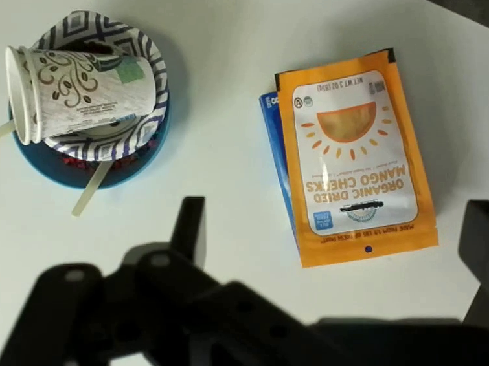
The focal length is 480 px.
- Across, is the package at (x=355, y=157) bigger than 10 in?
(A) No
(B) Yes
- A
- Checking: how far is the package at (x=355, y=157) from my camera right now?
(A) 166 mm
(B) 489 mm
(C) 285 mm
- B
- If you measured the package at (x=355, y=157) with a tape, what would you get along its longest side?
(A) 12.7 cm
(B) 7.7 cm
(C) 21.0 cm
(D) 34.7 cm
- C
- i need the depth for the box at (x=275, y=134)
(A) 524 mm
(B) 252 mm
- A
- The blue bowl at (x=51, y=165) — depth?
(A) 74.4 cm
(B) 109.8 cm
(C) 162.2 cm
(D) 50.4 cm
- D
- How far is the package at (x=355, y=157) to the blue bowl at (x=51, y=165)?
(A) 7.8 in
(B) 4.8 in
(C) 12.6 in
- C
